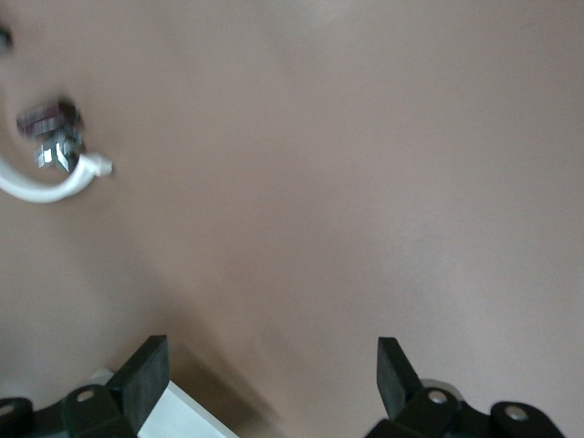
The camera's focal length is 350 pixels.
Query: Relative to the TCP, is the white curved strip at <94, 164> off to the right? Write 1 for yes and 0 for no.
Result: 0
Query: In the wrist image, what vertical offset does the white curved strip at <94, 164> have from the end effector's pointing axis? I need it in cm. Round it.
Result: It's 11 cm up.
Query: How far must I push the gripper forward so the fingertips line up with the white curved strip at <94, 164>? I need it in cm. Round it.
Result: 25 cm.
